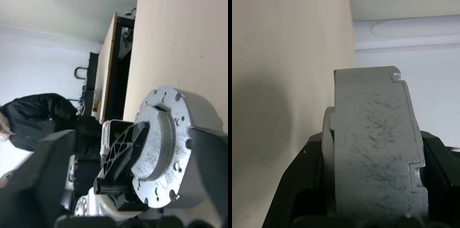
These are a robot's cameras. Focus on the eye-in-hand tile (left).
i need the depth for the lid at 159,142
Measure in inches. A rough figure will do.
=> 5 in
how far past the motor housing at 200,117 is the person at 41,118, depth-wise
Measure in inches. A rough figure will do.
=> 43 in
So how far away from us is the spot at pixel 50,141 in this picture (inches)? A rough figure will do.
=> 3 in
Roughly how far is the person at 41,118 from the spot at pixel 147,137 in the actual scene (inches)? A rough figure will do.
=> 46 in
